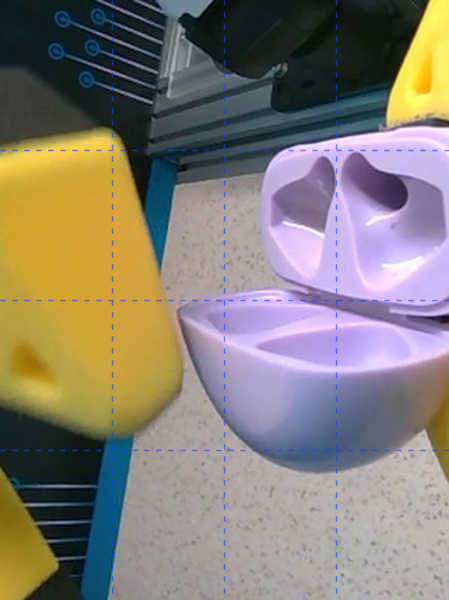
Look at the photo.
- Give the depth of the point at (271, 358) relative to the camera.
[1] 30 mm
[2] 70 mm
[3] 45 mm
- 2
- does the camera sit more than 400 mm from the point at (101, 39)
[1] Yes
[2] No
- 1
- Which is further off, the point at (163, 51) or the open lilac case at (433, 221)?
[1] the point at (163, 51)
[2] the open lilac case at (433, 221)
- 1
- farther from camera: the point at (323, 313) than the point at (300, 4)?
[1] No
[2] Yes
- 1
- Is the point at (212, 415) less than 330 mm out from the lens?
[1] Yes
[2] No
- 2
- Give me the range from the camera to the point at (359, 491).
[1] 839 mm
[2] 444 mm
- 2
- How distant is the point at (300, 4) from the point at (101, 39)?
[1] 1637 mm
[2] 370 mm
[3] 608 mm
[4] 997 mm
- 2
